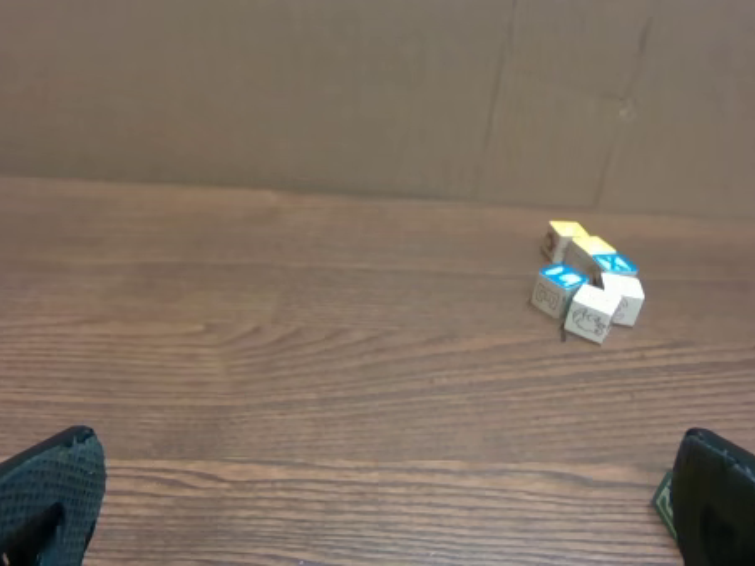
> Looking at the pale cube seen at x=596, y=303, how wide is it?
2.8 centimeters.
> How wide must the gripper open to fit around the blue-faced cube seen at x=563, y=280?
3.1 centimeters.
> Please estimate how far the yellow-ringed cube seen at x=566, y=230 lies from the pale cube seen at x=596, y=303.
12.2 centimeters.
